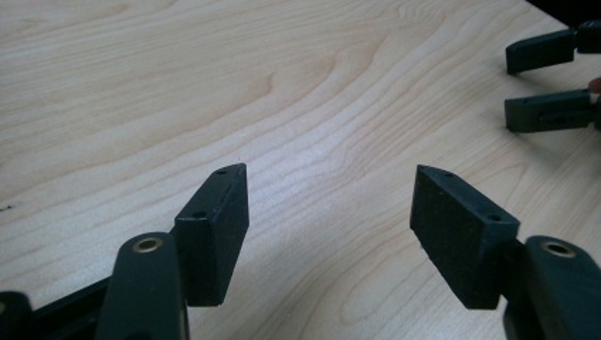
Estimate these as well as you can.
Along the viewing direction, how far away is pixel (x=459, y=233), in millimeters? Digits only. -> 75
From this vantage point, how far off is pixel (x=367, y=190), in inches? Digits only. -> 6.0
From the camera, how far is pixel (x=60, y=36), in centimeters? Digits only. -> 16.9
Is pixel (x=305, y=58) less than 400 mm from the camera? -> Yes
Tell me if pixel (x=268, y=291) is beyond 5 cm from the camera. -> Yes
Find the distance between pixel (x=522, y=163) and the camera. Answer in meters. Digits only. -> 0.185
